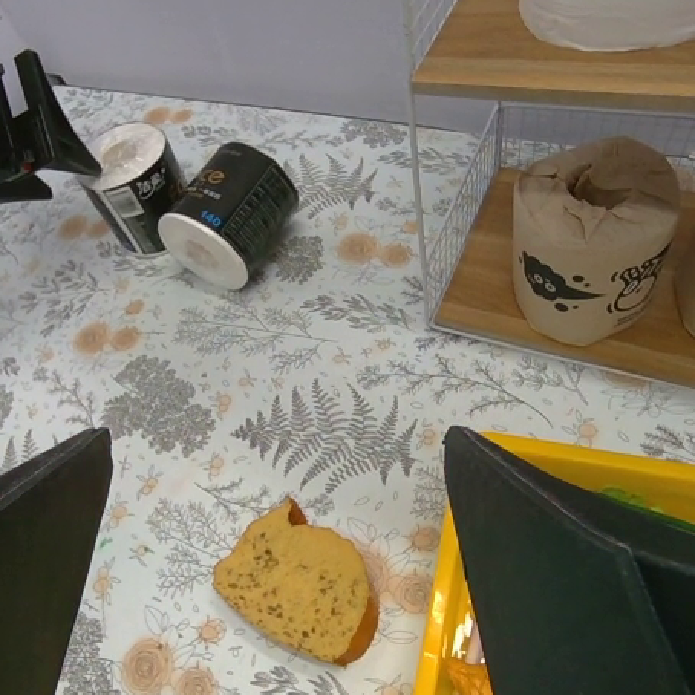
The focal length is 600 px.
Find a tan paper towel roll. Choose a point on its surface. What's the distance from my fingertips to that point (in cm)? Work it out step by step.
Where the fingertips would meet: at (276, 440), depth ≈ 14.9 cm
Tan paper towel roll: at (596, 207), depth ≈ 39.0 cm
Forward = object depth − fingertip depth = 39.0 − 14.9 = 24.1 cm
Right of the fingertips ≈ 20.7 cm
Down from the fingertips ≈ -12.1 cm
Distance = √(forward² + right² + down²) = √(24.1² + 20.7² + (-12.1)²) = 34.0 cm
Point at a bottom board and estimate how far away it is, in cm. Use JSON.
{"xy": [657, 349], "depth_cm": 45.3}
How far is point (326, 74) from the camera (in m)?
0.690
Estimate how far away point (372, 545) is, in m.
0.446
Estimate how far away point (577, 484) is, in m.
0.394
